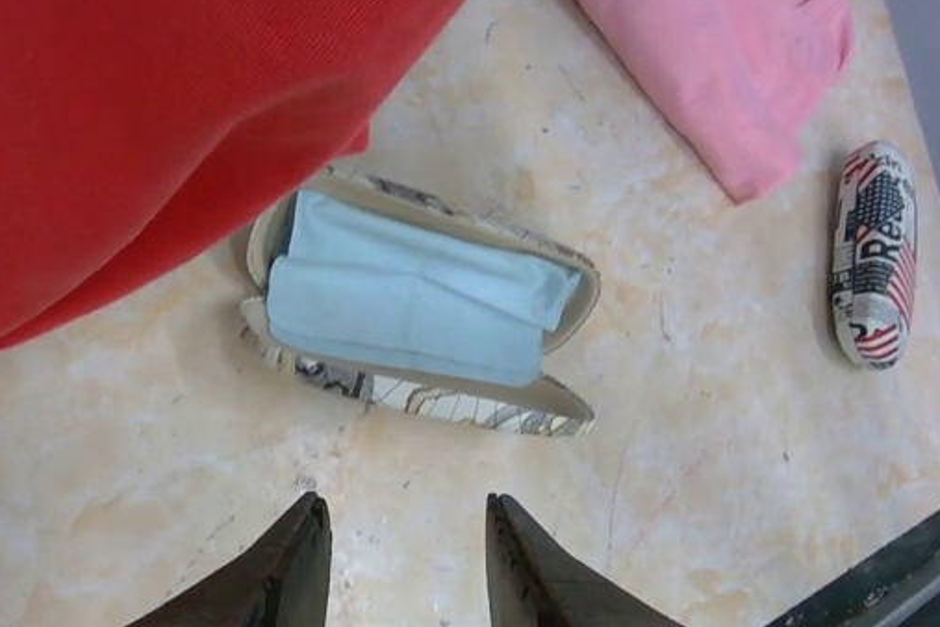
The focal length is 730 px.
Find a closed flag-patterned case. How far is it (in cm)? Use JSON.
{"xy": [874, 253], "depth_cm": 46.5}
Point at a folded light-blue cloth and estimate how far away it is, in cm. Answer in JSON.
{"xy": [405, 299], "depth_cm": 31.5}
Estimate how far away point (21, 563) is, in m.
0.25
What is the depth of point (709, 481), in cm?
41.4
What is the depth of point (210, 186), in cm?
13.6
